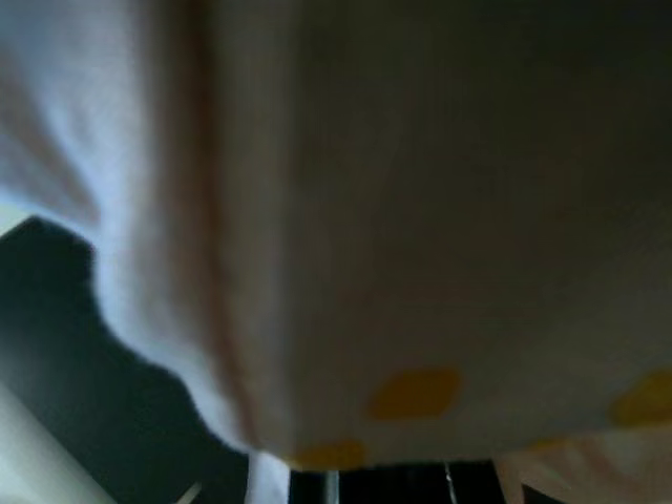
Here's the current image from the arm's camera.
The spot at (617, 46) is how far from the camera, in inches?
About 2.1 in from the camera.
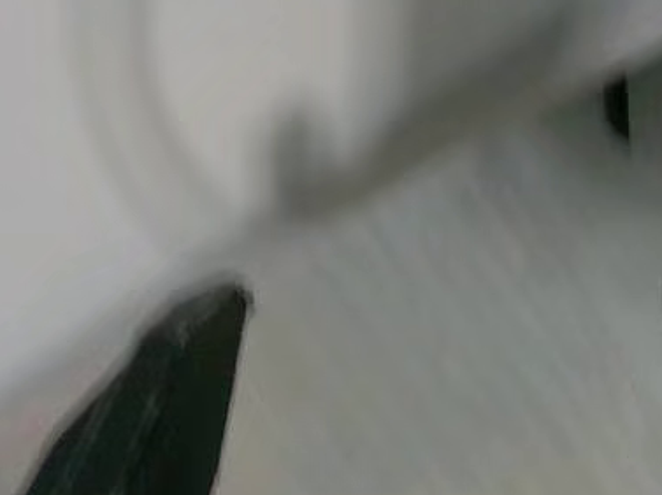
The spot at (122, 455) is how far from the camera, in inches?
About 2.9 in from the camera.
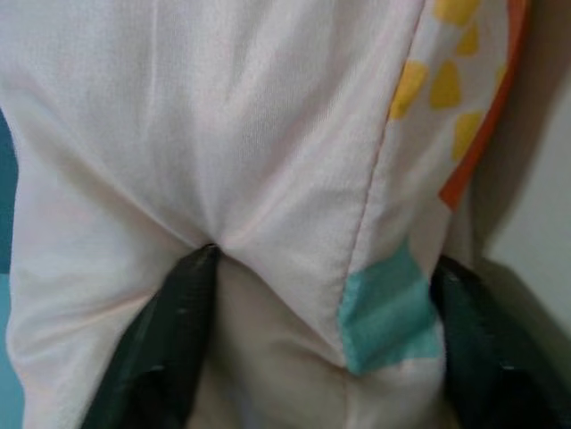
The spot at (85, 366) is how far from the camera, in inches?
About 3.8 in from the camera.
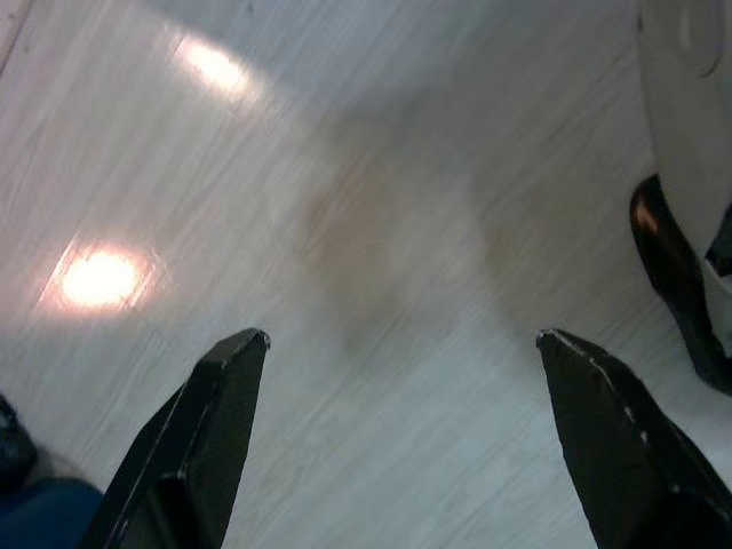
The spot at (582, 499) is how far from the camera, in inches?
About 3.3 in from the camera.
